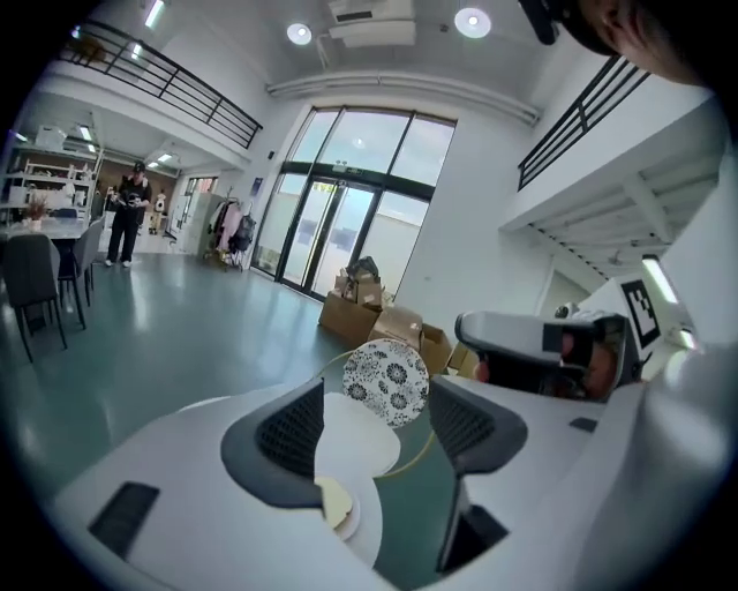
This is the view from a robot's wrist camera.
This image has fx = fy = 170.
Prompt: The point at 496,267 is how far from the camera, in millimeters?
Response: 2356 millimeters

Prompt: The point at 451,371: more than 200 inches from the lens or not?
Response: no

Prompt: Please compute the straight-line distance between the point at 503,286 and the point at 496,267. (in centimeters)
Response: 33 centimeters

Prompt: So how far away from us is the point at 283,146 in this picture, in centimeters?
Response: 298 centimeters

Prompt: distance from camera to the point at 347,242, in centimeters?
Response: 317 centimeters

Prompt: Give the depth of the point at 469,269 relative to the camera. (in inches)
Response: 97 inches

